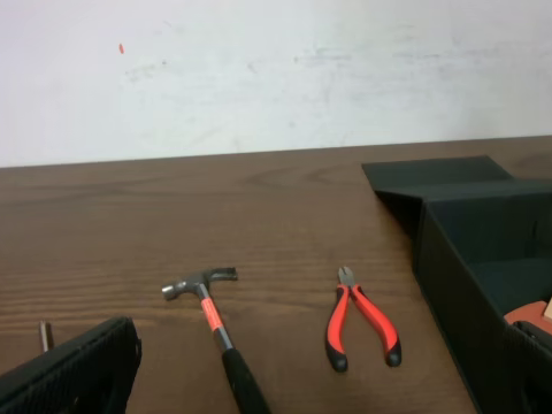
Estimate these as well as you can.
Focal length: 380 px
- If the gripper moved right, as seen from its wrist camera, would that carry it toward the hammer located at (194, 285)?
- no
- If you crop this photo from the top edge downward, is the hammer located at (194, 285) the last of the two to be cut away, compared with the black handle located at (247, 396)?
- no
